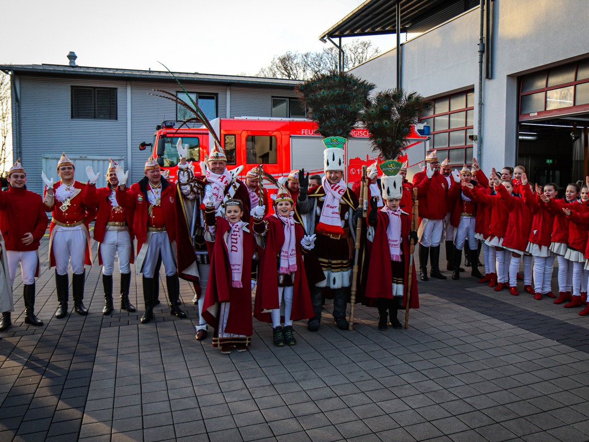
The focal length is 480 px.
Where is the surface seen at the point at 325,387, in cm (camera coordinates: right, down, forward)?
(28, 150, 435)

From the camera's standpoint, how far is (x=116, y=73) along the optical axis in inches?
814

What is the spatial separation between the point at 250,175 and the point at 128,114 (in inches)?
669

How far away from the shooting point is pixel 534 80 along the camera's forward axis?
12854 millimetres

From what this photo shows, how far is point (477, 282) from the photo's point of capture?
338 inches

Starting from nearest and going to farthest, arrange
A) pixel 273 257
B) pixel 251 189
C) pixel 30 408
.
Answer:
1. pixel 30 408
2. pixel 273 257
3. pixel 251 189

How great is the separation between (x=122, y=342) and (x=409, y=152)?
11.8 m

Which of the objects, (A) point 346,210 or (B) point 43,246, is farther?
(B) point 43,246

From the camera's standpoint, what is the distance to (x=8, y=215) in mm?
6251

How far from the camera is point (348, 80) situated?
12324mm

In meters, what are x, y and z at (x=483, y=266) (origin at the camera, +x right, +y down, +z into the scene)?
(4.04, 0.96, 10.20)

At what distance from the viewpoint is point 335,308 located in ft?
20.2

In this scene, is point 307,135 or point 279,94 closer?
point 307,135

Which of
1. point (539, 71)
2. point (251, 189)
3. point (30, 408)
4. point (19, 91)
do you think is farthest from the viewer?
point (19, 91)

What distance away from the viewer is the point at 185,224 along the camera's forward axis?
6.15 m

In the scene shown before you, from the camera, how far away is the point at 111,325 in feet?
20.6

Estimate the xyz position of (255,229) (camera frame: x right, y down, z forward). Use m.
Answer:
(-0.44, 0.09, 5.42)

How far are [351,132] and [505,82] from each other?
14.7ft

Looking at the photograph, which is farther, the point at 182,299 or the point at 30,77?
the point at 30,77

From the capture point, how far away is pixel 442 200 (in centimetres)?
880

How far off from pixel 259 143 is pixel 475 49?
23.2 ft

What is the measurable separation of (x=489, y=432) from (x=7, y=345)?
5104mm

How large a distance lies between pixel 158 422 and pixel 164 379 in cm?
84
